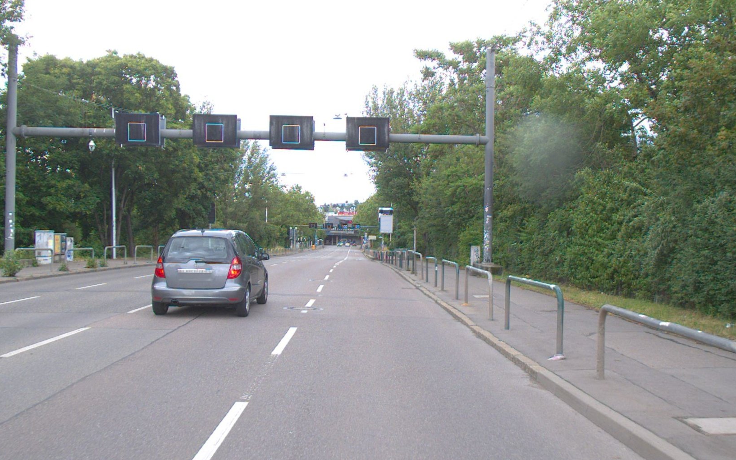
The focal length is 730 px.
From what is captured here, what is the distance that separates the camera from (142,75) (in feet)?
141

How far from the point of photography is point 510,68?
25.2 metres

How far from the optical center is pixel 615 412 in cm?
616

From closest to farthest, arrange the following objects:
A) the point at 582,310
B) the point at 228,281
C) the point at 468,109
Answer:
1. the point at 228,281
2. the point at 582,310
3. the point at 468,109

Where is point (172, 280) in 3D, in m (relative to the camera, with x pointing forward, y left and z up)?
(12.12, 3.24, -0.80)

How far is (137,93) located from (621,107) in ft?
101

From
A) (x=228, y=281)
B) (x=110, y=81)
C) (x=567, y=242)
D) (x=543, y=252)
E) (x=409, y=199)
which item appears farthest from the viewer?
(x=409, y=199)

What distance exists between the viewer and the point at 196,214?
6071 centimetres

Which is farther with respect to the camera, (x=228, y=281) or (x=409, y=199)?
(x=409, y=199)

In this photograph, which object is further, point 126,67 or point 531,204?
point 126,67

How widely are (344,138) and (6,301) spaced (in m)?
16.5

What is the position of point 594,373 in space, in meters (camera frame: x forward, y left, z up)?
(7.95, -2.48, -1.50)

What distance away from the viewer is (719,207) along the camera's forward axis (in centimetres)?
1277

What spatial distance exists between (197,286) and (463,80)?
30239 millimetres

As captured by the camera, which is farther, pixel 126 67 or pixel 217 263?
pixel 126 67

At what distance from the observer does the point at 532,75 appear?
23830 mm

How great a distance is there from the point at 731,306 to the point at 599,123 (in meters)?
10.5

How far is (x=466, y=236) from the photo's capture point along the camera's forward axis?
46301 millimetres

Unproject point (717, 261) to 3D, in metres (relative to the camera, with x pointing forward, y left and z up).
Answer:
(13.07, -6.30, -0.54)

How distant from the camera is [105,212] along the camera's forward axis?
53055 mm

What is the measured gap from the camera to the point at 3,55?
28954mm

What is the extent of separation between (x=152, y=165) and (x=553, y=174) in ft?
87.9

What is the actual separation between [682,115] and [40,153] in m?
37.2
